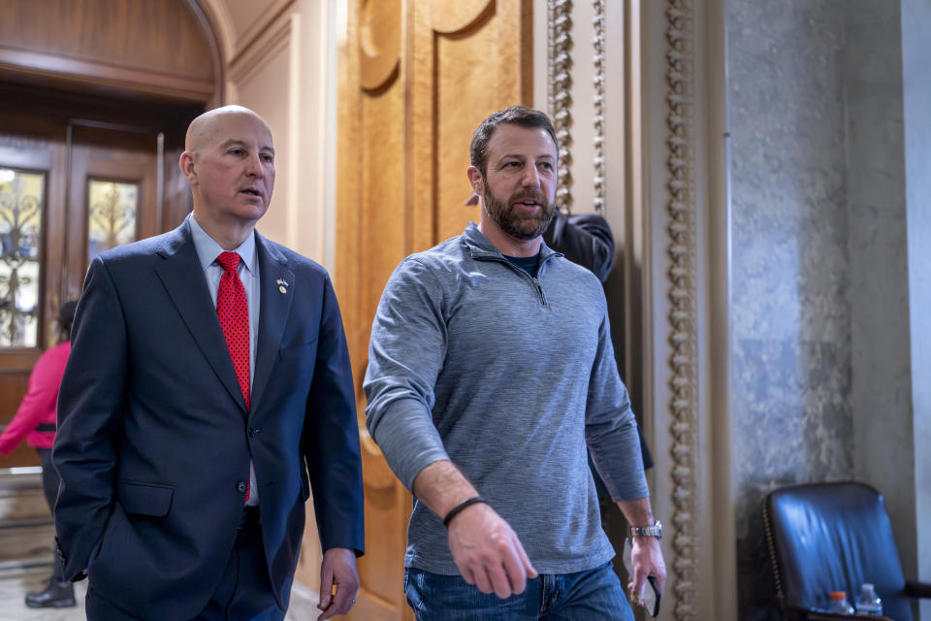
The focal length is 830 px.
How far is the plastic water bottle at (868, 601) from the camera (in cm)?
253.1
